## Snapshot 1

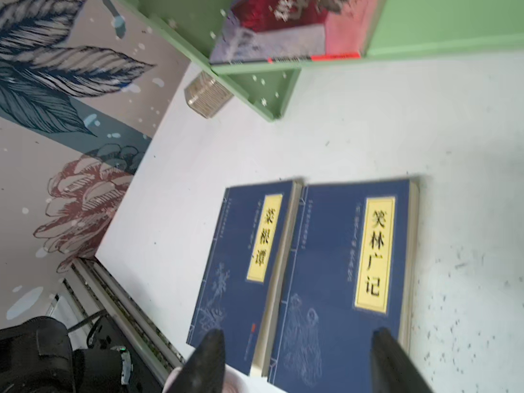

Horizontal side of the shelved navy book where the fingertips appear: left
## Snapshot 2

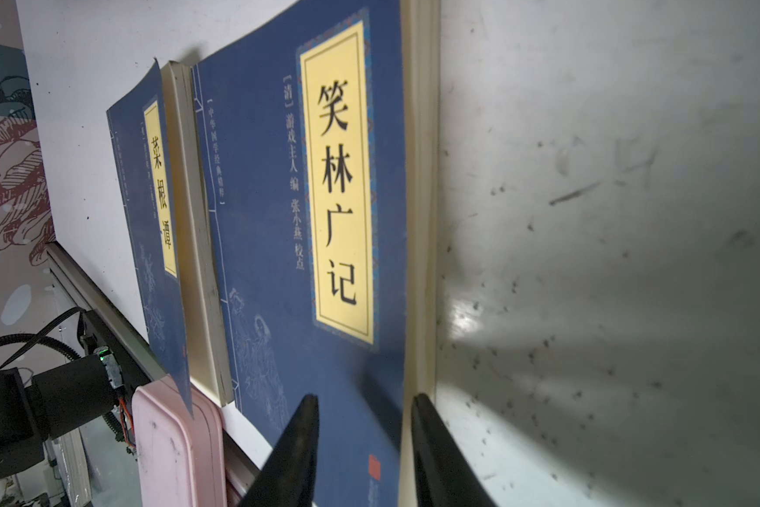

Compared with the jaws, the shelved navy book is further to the left in the image.
